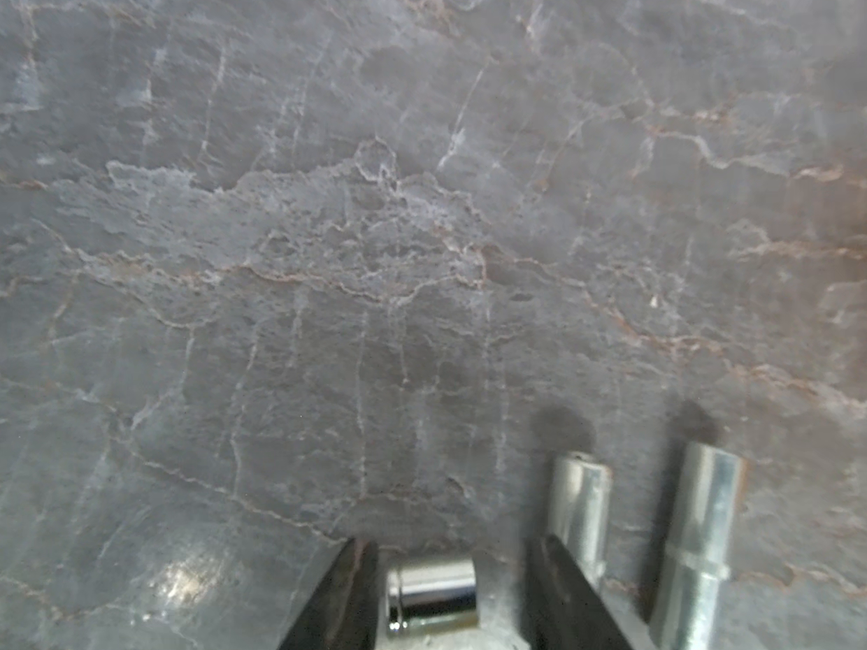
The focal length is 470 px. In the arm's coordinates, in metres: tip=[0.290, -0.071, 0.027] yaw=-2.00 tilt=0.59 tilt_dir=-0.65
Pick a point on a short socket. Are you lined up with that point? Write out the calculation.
Short socket: at (431, 592)
Spot straight below the gripper: (436, 514)
Error right in the image: about -0.001 m
Error up in the image: about -0.014 m
Image right, in the arm's axes = (cos(yaw), sin(yaw)) = (cos(-2.00), sin(-2.00)) = (-0.416, -0.909)
Image up, in the arm's axes = (-sin(yaw), cos(yaw)) = (0.909, -0.416)
Move = error right * image right + error up * image up = -0.001 * (-0.416, -0.909) + (-0.014) * (0.909, -0.416) = (-0.012, 0.007) m
Goal = tip + move = (0.290, -0.071) + (-0.012, 0.007) = (0.278, -0.064) m
Distance to move = sqrt((-0.012)^2 + 0.007^2) = 0.014 m
Lined up (within 0.02 m)? 0.014 < 0.02, so yes
